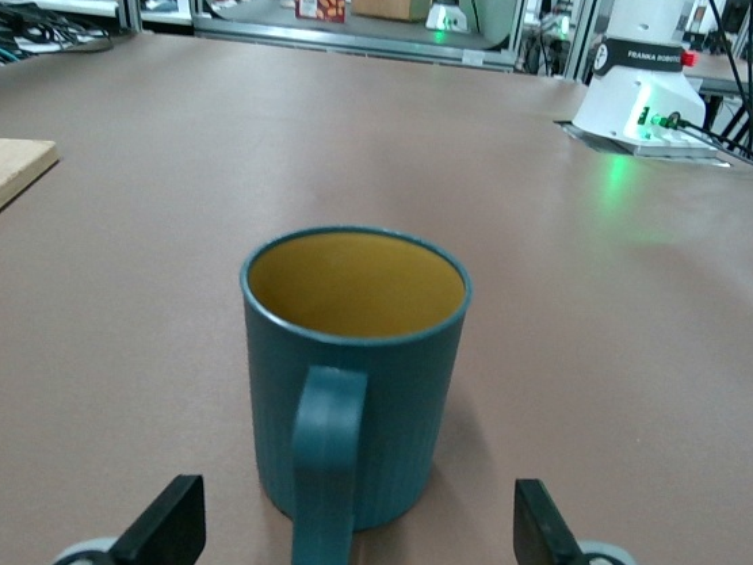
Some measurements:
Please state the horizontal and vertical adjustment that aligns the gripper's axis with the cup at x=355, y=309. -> 0.3 inches left / 1.8 inches up
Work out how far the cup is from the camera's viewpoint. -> 9.2 inches
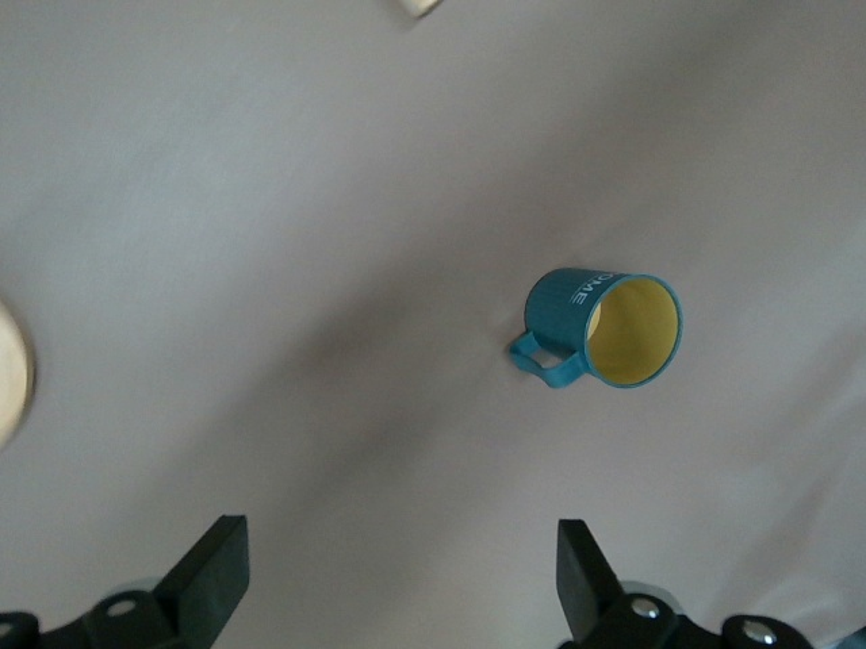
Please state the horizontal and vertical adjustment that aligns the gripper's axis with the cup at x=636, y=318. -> 6.4 inches right / 2.0 inches up
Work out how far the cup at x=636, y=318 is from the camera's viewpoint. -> 15.8 inches
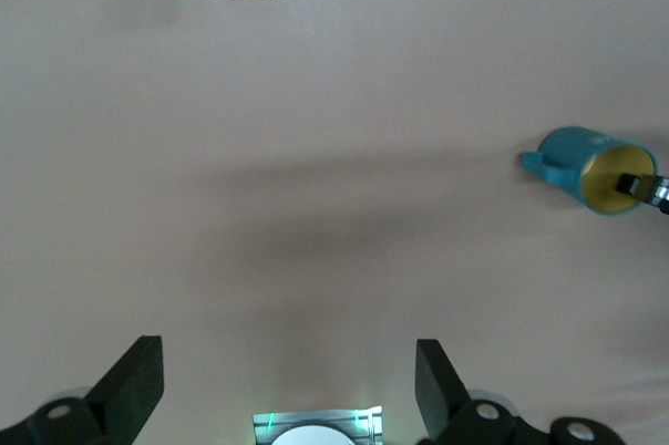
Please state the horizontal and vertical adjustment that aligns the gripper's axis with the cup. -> 11.3 inches right / 2.4 inches up
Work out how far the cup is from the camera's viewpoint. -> 17.5 inches
